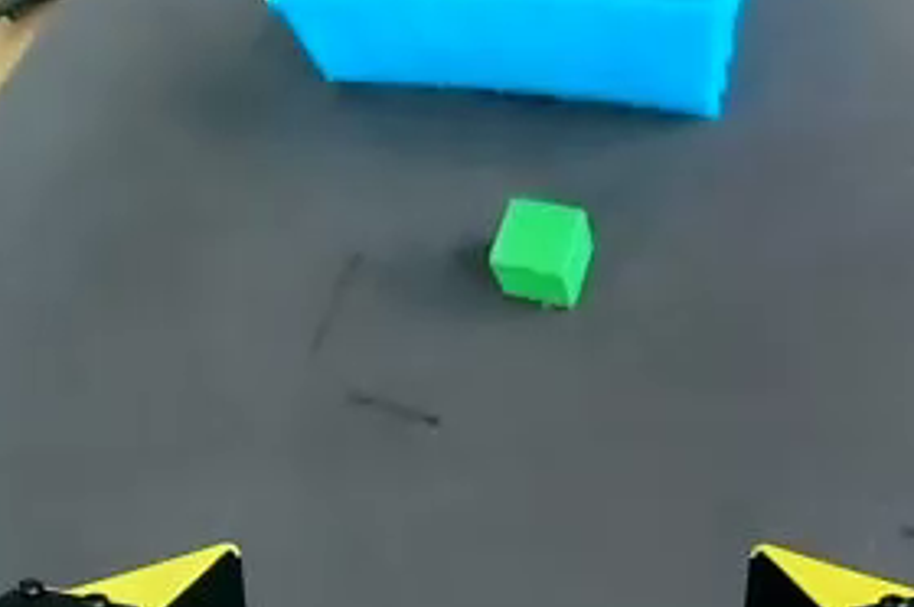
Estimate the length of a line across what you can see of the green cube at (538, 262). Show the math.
True size ≈ 4.1 cm
Opposite edges: (529, 300), (554, 199)
Size in pixels = √((554 − 529)² + (300 − 199)²) = 104 px
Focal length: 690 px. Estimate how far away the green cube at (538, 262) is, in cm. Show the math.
Depth = focal length × true size ÷ size in pixels = 690 × 4.1 ÷ 104 = 27.2 cm
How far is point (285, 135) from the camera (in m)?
0.36
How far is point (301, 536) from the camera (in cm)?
26.5
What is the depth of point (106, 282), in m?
0.34
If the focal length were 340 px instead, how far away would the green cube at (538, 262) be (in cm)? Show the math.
Depth = focal length × true size ÷ size in pixels = 340 × 4.1 ÷ 104 = 13.4 cm
